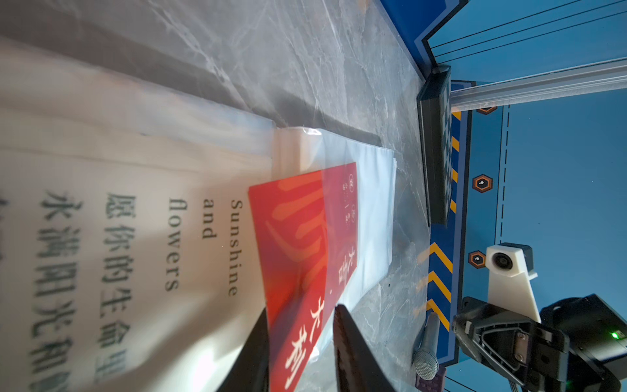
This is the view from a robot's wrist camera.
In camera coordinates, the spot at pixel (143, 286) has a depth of 7 cm.
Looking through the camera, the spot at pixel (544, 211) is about 52 cm away.
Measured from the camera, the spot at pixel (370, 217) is 23 cm away.
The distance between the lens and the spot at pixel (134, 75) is 8 cm.
